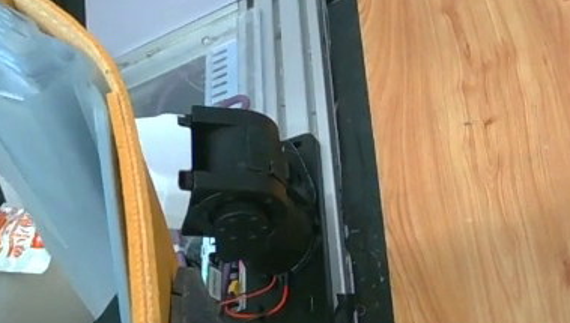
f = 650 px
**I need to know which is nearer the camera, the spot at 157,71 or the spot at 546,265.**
spot at 546,265

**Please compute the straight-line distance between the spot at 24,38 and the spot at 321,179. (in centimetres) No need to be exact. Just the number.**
43

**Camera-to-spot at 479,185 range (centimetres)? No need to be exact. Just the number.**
48

